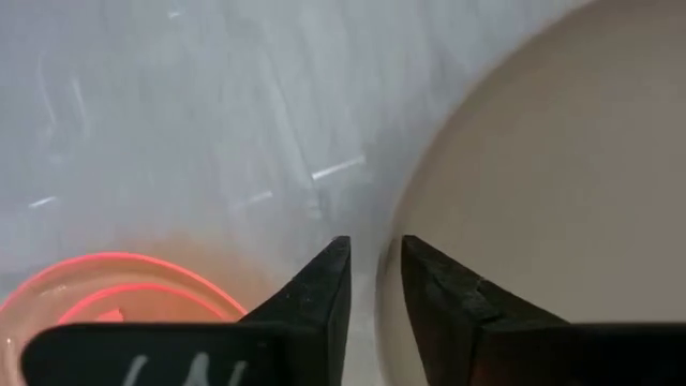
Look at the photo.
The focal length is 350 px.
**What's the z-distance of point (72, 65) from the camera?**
~146 millimetres.

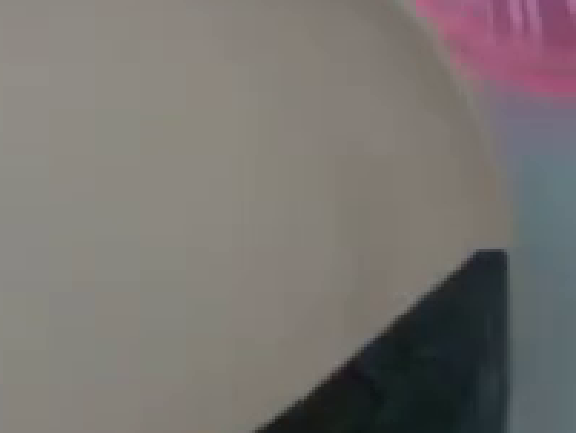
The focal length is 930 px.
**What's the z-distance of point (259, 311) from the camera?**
~227 millimetres.

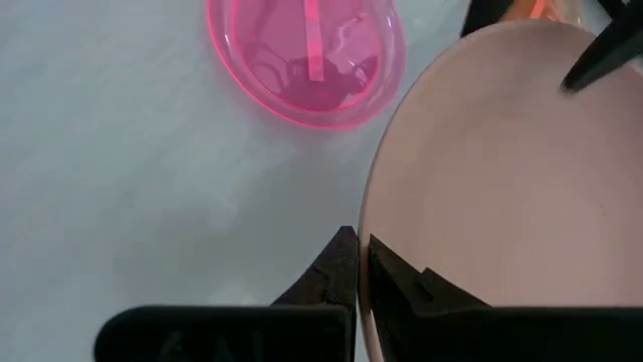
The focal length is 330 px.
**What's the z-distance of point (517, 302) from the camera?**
~145 millimetres.

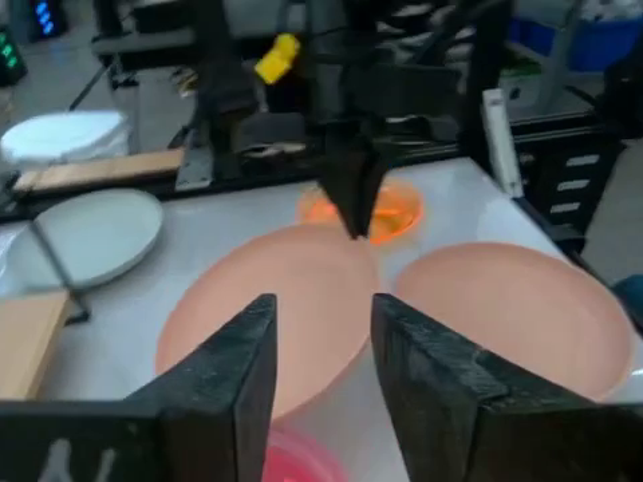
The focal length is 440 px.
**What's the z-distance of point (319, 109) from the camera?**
~314 millimetres.

